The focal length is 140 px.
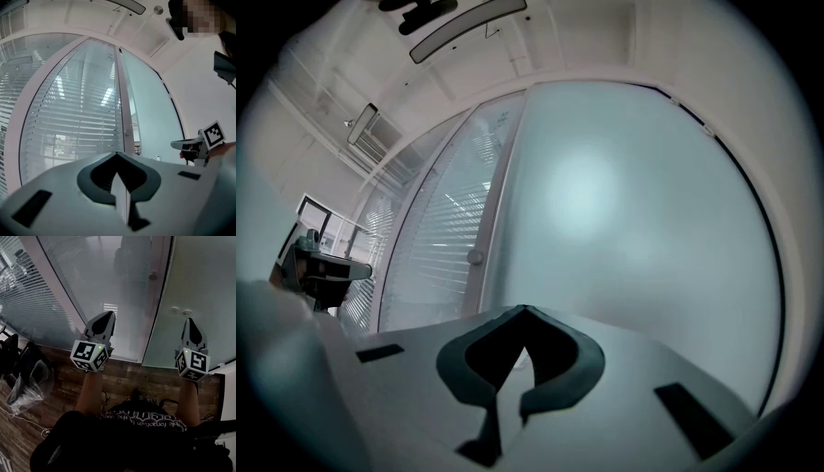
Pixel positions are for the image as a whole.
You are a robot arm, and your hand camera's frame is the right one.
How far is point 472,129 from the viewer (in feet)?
1.952

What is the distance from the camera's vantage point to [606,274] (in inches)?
9.28

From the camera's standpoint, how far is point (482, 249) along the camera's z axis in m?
0.269

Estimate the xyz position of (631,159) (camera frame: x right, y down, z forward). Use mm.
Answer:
(286, -212, 308)

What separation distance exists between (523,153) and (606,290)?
1.447 ft

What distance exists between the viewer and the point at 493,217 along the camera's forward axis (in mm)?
293

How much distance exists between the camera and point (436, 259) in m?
0.327

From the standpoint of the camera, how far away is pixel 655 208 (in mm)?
247

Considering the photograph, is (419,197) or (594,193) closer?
(594,193)

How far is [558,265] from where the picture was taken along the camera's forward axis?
0.265 metres

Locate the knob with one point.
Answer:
[476, 257]

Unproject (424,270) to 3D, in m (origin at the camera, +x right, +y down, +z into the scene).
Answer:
(-0.293, 0.094, 0.328)

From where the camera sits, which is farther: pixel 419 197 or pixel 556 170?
pixel 419 197

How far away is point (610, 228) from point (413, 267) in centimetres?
53.1

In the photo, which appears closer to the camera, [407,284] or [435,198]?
[407,284]

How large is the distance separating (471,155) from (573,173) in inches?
15.34

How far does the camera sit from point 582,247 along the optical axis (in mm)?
265

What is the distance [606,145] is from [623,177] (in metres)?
0.140
